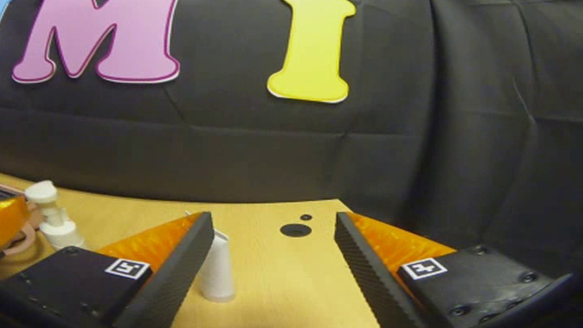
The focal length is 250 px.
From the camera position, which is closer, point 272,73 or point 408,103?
point 272,73

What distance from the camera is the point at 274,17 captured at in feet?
1.263

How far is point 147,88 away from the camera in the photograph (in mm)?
366

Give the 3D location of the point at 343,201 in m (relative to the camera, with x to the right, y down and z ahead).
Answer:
(0.136, 0.115, 0.630)

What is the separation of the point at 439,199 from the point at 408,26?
0.548m

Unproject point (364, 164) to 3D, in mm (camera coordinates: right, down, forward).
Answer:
(181, 3, 592)

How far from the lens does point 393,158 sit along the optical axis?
24.22 inches

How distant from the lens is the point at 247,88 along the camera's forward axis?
1.405ft

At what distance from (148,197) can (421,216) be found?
74.5 cm

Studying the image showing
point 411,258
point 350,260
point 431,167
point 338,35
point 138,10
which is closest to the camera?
point 411,258

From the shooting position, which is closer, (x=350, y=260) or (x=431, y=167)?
(x=350, y=260)

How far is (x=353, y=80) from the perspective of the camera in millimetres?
492

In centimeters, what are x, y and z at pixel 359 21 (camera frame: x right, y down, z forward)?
(16.1, -35.4, 44.0)

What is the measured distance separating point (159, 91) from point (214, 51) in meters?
0.133

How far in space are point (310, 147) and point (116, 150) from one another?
416 millimetres

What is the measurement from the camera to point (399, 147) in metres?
0.605

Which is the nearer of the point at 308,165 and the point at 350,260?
the point at 350,260

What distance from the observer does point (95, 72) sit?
0.311 meters

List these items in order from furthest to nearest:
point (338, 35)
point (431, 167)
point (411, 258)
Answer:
1. point (431, 167)
2. point (338, 35)
3. point (411, 258)

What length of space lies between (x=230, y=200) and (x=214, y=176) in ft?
0.255

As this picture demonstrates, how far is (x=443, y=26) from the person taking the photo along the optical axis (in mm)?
485

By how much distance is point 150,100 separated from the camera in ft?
1.245

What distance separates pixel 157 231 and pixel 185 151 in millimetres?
370
